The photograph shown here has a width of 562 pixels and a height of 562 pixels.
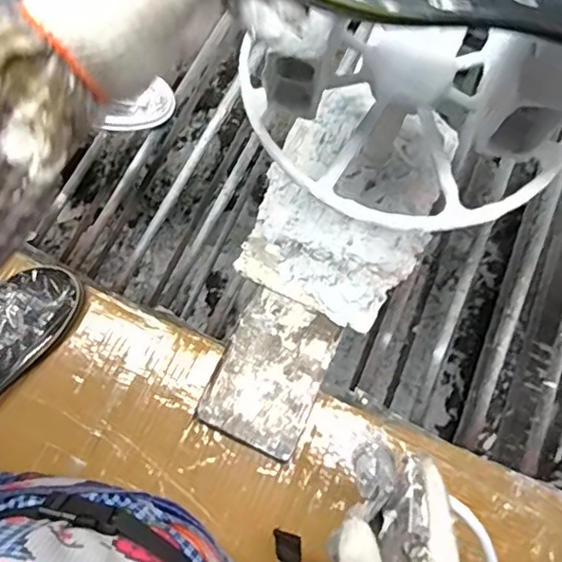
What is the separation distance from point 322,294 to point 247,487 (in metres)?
0.215

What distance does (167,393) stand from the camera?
2.110 feet

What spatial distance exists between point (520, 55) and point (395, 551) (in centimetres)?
33.6

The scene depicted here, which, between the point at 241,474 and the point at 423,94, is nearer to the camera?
the point at 423,94

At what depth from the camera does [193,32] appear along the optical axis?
0.278 metres

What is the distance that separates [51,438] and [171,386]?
137 millimetres

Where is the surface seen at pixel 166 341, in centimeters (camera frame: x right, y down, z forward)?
(-13.2, 6.5, 65.9)

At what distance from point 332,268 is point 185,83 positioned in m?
0.383

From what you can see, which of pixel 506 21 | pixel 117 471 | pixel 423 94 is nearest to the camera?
pixel 506 21

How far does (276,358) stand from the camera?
63.9cm

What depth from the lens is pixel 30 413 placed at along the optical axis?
63.3 centimetres

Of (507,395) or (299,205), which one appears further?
(507,395)

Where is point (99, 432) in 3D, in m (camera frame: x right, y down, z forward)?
(-0.197, 0.159, 0.631)

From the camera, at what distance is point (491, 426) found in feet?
3.457

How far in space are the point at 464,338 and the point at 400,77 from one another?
0.919m

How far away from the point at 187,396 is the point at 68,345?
0.481ft

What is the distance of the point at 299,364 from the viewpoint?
639 mm

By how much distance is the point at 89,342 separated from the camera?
0.653 m

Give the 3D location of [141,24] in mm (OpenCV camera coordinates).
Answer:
(-60, -111, 239)

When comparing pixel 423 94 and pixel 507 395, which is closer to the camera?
pixel 423 94

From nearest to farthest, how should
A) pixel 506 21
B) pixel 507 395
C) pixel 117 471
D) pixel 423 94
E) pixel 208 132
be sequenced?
pixel 506 21 < pixel 423 94 < pixel 117 471 < pixel 208 132 < pixel 507 395

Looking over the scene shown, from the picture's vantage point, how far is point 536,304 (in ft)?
3.614

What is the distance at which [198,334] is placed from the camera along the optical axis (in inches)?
26.61
